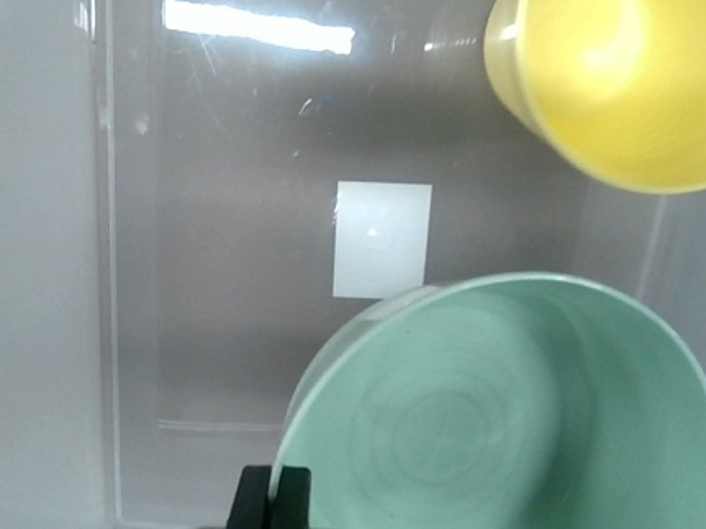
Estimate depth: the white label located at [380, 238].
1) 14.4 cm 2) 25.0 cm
2
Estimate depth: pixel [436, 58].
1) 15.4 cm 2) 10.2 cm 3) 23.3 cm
3
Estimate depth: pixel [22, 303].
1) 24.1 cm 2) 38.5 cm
1
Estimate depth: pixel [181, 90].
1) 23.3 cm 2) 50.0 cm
1
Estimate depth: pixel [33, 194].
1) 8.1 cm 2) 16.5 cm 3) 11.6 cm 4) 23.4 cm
4
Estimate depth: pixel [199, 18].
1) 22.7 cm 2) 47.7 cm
1
